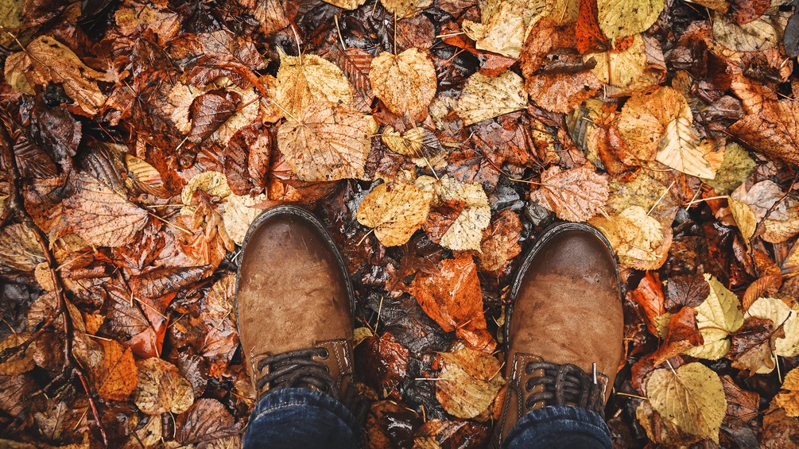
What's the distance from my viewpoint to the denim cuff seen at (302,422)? 37.7 cm.
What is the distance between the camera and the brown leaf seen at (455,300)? 43.4 cm.
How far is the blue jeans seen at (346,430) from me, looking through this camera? 39.3 cm.
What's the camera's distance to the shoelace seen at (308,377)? 42.7 cm.
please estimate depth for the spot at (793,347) 44.0 cm.
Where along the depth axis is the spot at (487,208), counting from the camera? 42.4 cm.
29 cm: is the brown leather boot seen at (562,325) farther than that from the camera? Yes.
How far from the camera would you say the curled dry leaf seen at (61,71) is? 41.2 cm.
